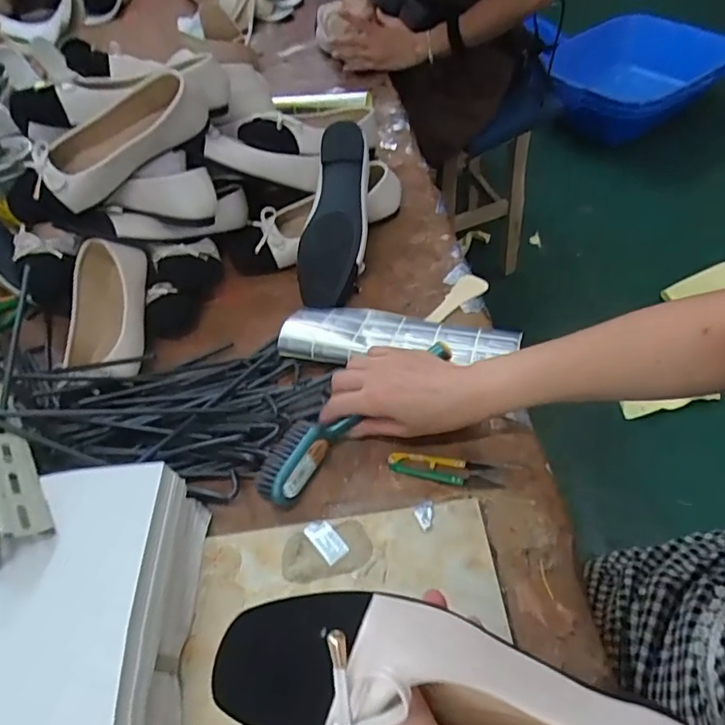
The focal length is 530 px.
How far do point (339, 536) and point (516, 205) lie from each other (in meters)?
1.267

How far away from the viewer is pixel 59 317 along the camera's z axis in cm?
70.4

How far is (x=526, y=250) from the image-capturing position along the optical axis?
5.665 ft

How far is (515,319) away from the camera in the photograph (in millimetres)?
1949

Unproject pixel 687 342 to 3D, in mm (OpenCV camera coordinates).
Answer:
(239, -15, 388)

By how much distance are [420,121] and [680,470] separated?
0.947 metres

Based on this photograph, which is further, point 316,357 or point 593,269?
point 593,269

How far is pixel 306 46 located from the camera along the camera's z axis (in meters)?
1.121

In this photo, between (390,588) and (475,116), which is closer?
(390,588)

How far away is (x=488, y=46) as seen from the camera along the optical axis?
99.4cm

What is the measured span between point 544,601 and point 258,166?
57.7 cm

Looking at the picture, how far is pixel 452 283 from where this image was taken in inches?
25.49

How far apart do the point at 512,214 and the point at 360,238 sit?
998mm

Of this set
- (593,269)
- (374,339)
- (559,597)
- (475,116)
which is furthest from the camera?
(593,269)

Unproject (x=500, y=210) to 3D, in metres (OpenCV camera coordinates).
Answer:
(0.384, -0.422, 1.468)

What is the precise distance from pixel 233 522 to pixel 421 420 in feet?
0.632

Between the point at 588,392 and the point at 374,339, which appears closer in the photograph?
the point at 588,392

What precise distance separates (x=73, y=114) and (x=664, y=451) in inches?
49.87

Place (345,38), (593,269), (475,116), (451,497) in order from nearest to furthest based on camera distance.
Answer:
(451,497) < (345,38) < (475,116) < (593,269)

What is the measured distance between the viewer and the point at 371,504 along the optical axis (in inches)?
18.58

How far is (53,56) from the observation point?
105.3cm

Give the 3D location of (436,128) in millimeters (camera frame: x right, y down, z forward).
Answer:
(154, -484, 1095)

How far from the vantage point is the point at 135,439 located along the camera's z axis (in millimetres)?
542
